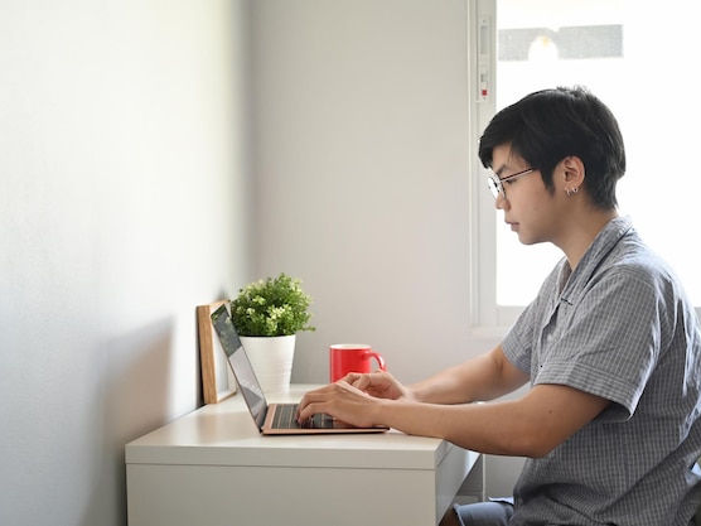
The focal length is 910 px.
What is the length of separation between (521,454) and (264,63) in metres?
1.44

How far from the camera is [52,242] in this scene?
138 cm

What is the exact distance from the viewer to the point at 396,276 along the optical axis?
7.95 ft

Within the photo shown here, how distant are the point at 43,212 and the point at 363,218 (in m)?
1.18

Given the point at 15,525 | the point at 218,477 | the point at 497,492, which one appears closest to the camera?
the point at 15,525

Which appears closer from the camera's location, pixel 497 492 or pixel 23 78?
pixel 23 78

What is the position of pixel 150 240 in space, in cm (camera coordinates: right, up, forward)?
(-39, 4, 176)

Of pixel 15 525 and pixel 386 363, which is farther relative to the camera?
pixel 386 363

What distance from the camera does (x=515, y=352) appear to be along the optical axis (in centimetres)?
189

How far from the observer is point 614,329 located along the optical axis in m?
1.38

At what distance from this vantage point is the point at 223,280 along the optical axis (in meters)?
2.20

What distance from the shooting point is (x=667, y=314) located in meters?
1.42

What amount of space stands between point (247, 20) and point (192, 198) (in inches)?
26.6

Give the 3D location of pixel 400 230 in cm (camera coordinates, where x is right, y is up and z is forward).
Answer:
(13, 9, 242)

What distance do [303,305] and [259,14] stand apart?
850 millimetres

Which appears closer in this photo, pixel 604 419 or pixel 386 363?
pixel 604 419

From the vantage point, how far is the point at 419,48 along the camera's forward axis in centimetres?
239

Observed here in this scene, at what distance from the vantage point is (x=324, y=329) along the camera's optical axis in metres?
2.46

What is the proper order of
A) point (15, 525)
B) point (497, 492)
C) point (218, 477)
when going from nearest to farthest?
1. point (15, 525)
2. point (218, 477)
3. point (497, 492)

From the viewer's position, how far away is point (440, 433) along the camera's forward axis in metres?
1.55

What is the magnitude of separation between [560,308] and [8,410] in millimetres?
928

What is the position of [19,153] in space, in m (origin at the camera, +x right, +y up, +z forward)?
(-0.47, 0.16, 1.29)

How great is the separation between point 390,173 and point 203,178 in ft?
1.85
